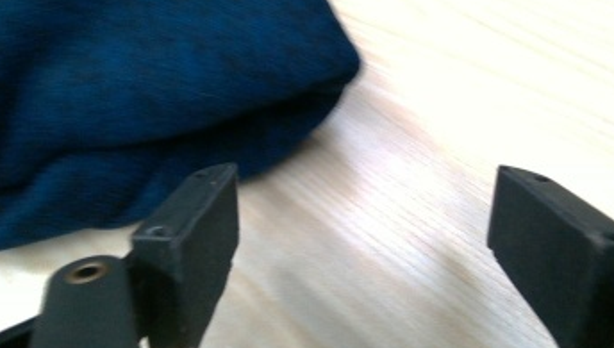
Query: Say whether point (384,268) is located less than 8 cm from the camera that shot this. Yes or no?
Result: No
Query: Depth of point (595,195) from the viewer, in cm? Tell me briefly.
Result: Measured from the camera, point (595,195) is 12.3 cm away.
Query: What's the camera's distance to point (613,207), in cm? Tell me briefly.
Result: The camera sees point (613,207) at a depth of 12.1 cm.
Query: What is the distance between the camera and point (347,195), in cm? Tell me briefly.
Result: Point (347,195) has a depth from the camera of 13.0 cm.
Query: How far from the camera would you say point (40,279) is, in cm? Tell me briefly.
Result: The distance from the camera to point (40,279) is 12.5 cm.
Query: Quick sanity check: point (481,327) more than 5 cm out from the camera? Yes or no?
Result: Yes
